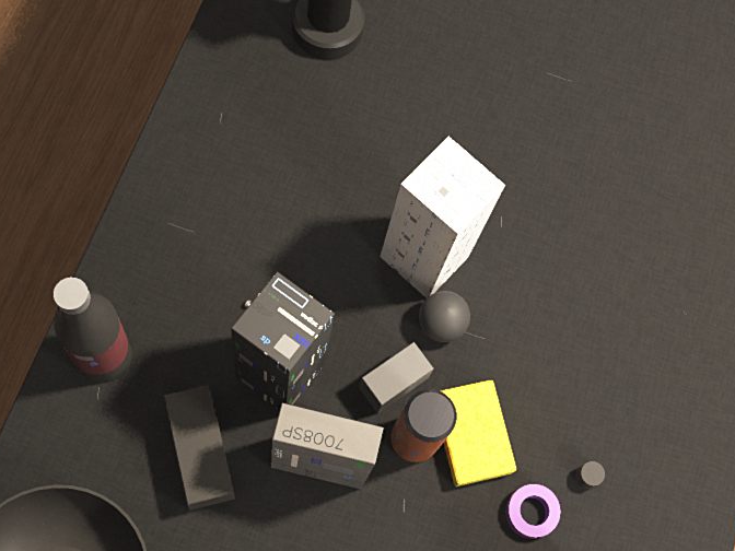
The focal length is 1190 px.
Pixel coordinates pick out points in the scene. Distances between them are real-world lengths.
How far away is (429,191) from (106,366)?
0.38 meters

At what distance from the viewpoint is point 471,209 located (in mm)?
1141

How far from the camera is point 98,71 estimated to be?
237.0 centimetres

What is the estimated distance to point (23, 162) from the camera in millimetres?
2298

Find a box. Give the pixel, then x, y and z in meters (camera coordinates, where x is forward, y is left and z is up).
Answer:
(439,217), at (1.136, -0.069, 0.056)

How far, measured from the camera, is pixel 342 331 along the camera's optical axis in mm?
1321

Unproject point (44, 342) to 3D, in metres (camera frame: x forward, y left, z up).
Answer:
(1.290, 0.347, -0.072)

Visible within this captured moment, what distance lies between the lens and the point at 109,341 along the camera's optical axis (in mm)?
1162

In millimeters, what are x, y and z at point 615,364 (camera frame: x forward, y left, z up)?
(1336, -281, -101)

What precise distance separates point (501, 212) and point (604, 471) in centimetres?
32.1

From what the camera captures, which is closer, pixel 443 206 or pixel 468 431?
pixel 443 206

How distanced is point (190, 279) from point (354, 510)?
1.023 ft

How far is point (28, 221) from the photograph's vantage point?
2.26 meters

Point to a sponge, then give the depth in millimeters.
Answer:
[477,436], 1268 millimeters

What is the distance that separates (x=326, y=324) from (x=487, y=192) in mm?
203

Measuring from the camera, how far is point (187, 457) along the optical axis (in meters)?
1.22

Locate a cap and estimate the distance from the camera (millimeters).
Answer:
(590, 475), 1269 millimeters

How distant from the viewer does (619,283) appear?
1.37 metres

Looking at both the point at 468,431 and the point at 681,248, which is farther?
the point at 681,248

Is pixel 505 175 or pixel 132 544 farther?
pixel 505 175
